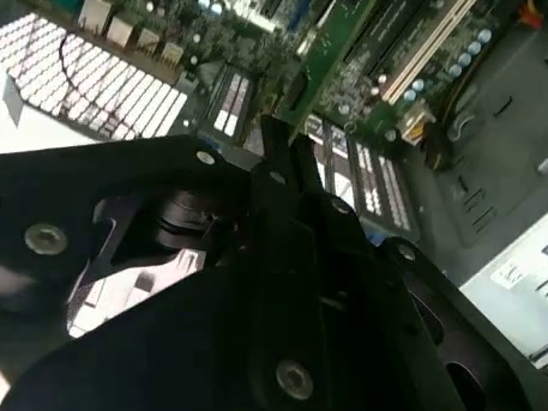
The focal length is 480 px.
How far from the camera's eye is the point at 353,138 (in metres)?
0.357

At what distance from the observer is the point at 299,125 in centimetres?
15.7

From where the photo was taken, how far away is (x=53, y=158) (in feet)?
0.279

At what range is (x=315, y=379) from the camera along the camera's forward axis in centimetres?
6.7

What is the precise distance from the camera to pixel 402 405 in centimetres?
7.2

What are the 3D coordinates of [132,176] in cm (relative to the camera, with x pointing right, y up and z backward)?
(-2.8, 0.6, -9.2)

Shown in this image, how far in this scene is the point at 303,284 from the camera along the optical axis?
84mm

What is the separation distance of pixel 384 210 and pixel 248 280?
226 mm

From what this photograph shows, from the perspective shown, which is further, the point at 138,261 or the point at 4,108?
the point at 4,108

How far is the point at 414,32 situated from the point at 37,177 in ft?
0.960

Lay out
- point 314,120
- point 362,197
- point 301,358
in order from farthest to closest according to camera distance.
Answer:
point 314,120, point 362,197, point 301,358

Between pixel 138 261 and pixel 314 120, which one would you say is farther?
pixel 314 120

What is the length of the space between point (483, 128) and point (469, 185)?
0.131 feet

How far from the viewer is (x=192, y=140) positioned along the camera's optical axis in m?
0.114

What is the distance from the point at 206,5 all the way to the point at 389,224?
0.184 m

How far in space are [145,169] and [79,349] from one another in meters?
0.043

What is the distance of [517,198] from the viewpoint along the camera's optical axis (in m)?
0.240

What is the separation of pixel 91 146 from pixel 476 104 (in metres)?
0.278

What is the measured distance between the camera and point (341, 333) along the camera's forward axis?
3.49 inches

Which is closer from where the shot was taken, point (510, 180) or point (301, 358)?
point (301, 358)

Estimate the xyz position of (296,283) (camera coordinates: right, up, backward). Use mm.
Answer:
(4, -13, -83)

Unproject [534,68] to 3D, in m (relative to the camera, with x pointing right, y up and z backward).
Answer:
(0.148, 0.078, -0.272)

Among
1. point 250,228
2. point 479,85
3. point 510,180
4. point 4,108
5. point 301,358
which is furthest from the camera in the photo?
point 479,85
